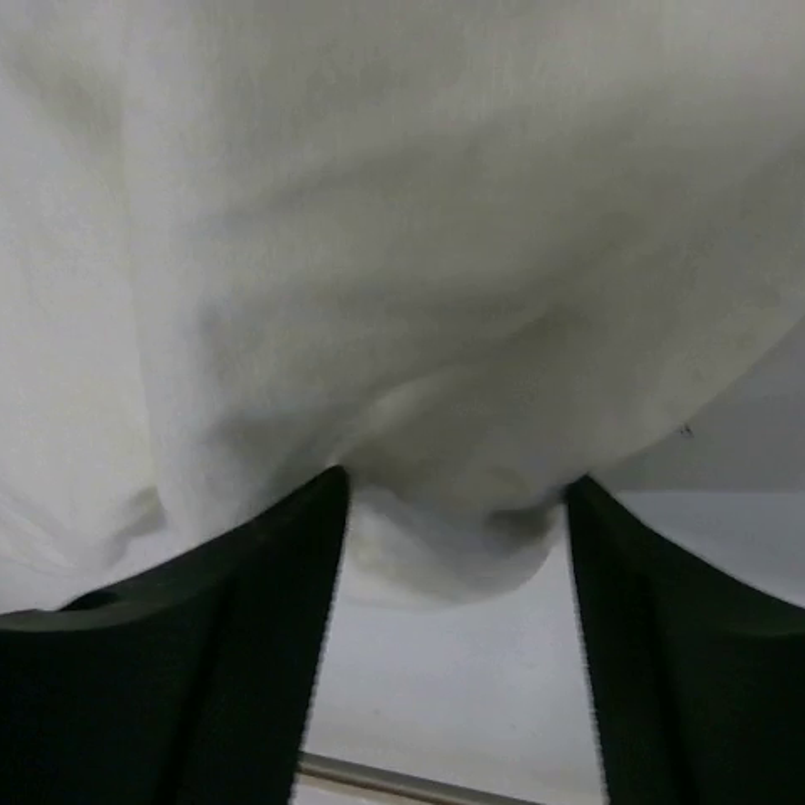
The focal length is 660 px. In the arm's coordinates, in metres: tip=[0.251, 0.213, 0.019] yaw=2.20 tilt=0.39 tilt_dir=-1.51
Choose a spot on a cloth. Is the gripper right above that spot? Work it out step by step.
Cloth: at (453, 250)
Going straight down, the gripper lands at: (455, 482)
Offset right in the image: about 0.002 m
Offset up in the image: about 0.059 m
Image right, in the arm's axes = (cos(yaw), sin(yaw)) = (cos(2.20), sin(2.20)) = (-0.589, 0.808)
Image up, in the arm's axes = (-sin(yaw), cos(yaw)) = (-0.808, -0.589)
Move = offset right * image right + offset up * image up = 0.002 * (-0.589, 0.808) + 0.059 * (-0.808, -0.589) = (-0.049, -0.033) m
Target = tip + move = (0.251, 0.213) + (-0.049, -0.033) = (0.202, 0.180) m
Length of the move = sqrt((-0.049)^2 + (-0.033)^2) = 0.059 m
Lined up (within 0.02 m)? 0.059 >= 0.02, so no
